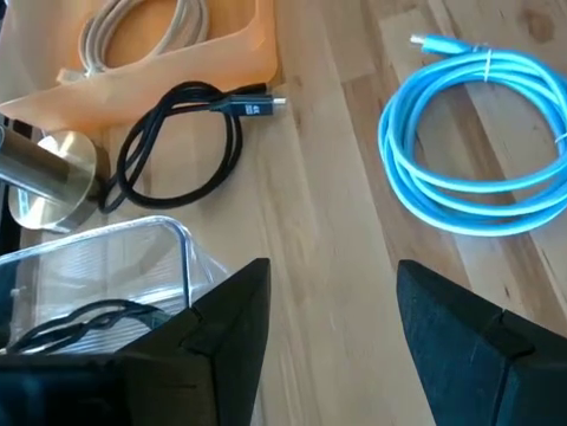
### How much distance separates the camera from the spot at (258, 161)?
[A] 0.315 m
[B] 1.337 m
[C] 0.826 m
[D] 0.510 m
A

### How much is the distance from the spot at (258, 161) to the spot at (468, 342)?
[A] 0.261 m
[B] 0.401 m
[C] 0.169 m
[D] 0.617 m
A

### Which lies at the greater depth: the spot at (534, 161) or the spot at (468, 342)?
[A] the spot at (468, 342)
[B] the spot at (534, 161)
B

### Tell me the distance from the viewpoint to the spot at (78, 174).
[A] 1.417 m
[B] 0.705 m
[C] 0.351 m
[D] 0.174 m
C

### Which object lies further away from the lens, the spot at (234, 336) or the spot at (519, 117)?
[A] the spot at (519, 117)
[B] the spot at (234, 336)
A

